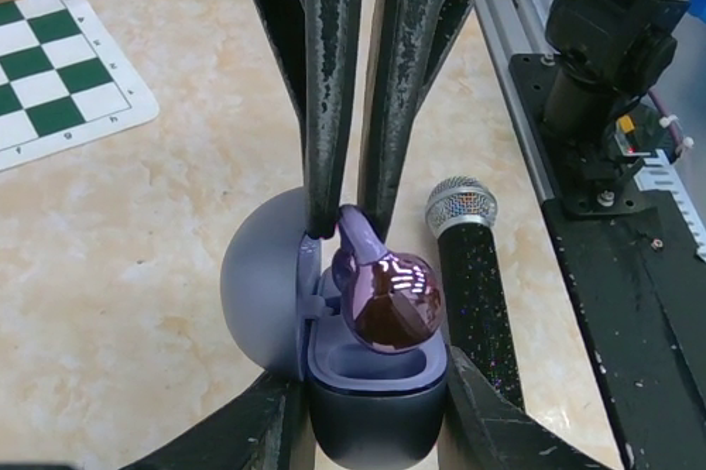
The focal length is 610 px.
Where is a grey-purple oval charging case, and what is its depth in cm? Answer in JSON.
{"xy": [374, 393], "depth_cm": 10.7}
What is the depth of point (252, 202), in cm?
46.1
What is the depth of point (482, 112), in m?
0.548
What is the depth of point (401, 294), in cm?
10.3
